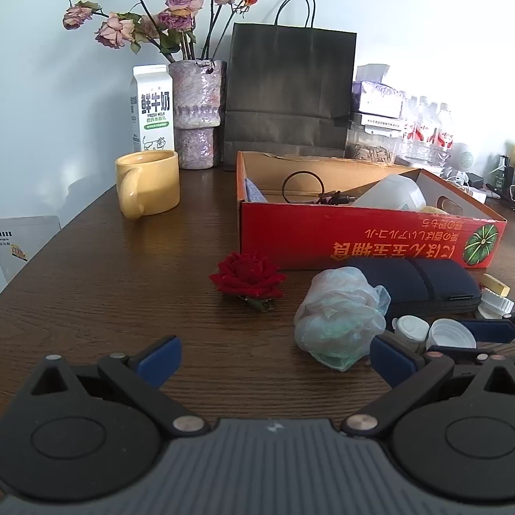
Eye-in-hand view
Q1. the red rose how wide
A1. 0.037 m, roughly.

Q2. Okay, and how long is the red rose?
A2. 0.053 m end to end.

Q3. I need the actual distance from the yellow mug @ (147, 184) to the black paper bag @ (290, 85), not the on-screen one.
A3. Best guess: 0.359 m.

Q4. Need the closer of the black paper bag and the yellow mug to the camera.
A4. The yellow mug is closest.

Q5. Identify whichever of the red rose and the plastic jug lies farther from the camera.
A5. The plastic jug is deeper.

